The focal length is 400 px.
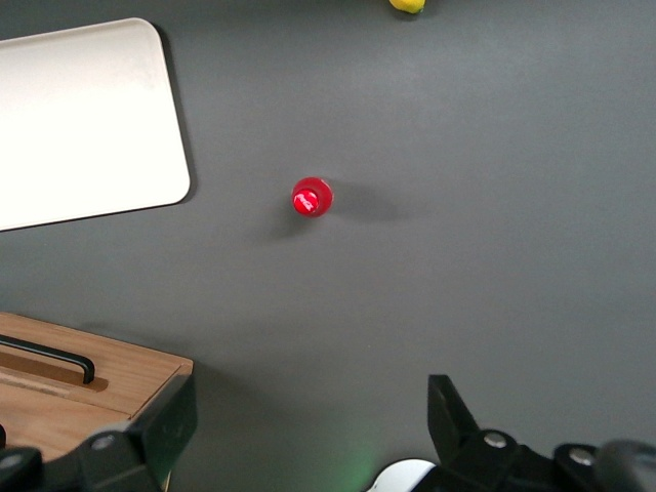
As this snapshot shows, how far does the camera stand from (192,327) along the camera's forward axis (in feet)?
2.145

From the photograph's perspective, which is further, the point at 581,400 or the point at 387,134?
the point at 581,400

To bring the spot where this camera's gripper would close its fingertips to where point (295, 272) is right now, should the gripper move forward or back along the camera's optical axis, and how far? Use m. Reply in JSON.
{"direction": "forward", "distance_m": 0.480}

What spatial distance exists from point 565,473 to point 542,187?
1.986 feet

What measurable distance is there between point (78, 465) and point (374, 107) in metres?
0.576

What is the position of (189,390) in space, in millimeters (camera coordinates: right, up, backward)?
(-51, -51, -139)

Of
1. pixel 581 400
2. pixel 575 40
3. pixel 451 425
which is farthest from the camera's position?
pixel 581 400

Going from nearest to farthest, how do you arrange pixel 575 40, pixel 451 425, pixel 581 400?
pixel 451 425 < pixel 575 40 < pixel 581 400

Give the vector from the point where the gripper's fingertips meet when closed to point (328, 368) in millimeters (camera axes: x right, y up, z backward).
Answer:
(3, -151, -507)

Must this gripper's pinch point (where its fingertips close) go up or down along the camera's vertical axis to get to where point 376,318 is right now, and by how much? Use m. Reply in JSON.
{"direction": "down", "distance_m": 0.064}

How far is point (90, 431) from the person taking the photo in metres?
0.451

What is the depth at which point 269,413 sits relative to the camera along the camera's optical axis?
0.678 m

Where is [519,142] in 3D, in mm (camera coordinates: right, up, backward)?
(283, 158, -596)

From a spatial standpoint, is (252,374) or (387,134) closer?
(387,134)

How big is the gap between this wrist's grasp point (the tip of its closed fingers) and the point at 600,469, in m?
0.097

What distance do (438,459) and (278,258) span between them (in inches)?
17.68

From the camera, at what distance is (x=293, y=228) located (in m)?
0.623

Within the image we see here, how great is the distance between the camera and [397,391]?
66.7 cm

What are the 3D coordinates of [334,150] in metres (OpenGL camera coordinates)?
(0.003, 0.147, -0.603)

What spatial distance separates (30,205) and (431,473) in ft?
2.451

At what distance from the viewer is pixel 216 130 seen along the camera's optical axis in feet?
1.967

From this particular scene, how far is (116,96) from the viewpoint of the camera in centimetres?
59.2

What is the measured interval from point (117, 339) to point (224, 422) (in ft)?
0.759

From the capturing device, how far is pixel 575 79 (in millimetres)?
579

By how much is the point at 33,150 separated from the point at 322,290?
500 mm

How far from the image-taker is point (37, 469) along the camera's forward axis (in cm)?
9.7
